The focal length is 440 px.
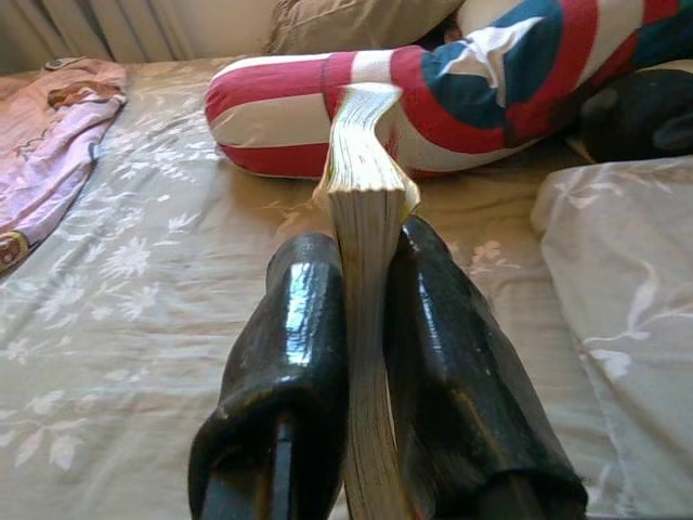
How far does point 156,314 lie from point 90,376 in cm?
10.4

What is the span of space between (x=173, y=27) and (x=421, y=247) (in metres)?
1.496

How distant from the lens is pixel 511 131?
2.090 feet

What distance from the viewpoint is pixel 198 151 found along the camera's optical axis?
35.06 inches

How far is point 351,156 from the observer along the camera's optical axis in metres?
0.086

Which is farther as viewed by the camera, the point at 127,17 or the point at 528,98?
the point at 127,17

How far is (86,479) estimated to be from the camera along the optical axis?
418 millimetres

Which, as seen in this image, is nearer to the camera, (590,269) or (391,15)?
(590,269)

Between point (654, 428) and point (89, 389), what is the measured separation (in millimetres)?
559

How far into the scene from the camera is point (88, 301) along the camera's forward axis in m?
0.600

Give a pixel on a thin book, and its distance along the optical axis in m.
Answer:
(367, 163), 0.083 m

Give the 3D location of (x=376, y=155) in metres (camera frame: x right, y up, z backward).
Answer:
(0.006, 0.020, -0.086)

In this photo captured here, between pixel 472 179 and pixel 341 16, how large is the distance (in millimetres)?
644

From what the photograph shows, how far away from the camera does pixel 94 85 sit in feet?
3.542

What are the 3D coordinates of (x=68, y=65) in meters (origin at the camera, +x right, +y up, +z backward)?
(-0.739, 0.508, -1.158)

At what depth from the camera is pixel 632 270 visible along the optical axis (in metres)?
0.428

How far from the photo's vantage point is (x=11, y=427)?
1.531 feet

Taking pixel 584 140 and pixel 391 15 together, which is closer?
pixel 584 140
